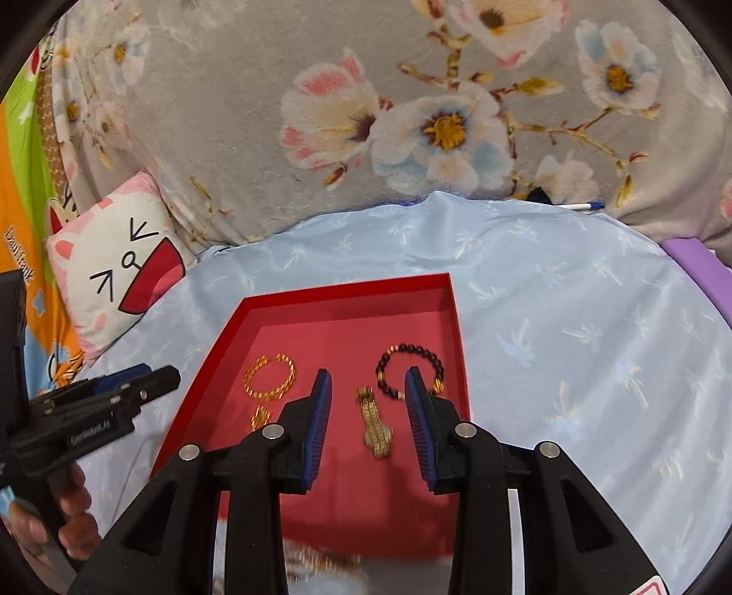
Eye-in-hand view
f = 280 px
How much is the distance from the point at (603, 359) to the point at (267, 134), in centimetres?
Roughly 54.7 centimetres.
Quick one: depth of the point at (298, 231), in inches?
Estimated at 20.1 inches.
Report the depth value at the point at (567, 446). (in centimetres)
Approximately 15.6 centimetres.
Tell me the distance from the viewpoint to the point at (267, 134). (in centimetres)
Roughly 38.5 centimetres.
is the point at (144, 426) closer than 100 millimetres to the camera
No.
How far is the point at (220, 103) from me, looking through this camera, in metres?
It's about 0.334 metres away.
